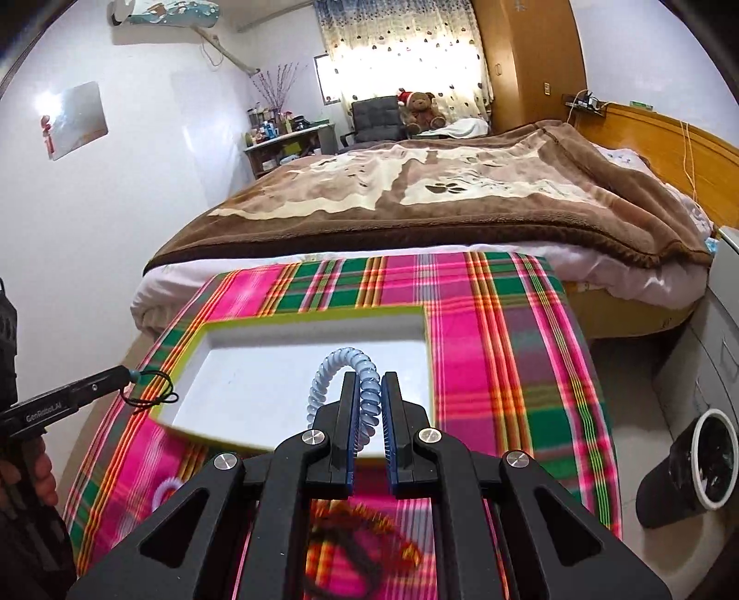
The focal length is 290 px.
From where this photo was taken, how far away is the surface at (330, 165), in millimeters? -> 1359 mm
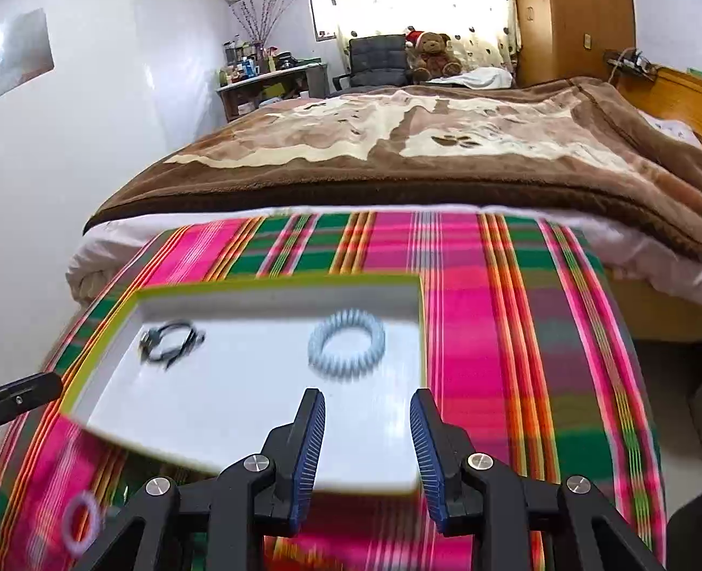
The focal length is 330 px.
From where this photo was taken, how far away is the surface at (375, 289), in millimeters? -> 244 mm
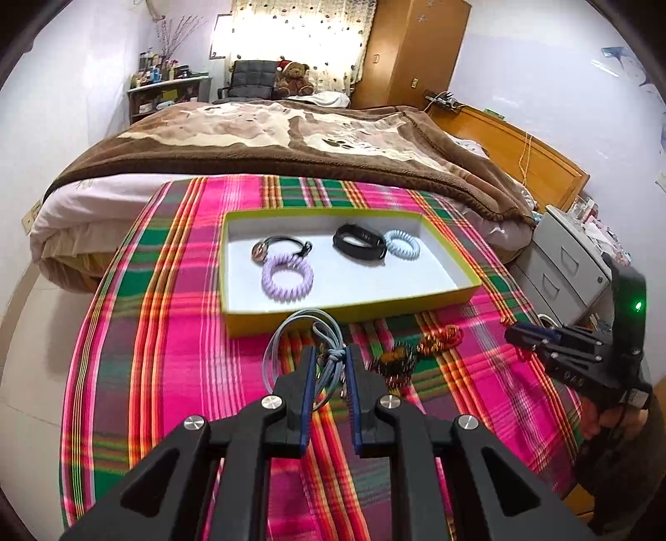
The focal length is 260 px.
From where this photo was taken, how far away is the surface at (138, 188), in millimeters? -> 407 mm
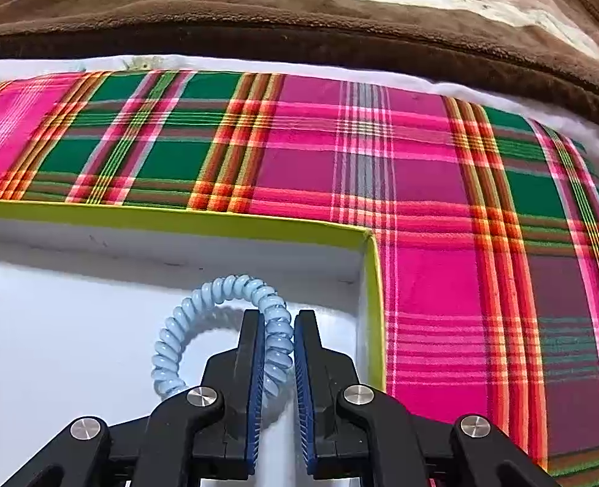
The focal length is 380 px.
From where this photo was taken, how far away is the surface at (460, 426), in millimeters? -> 64 mm
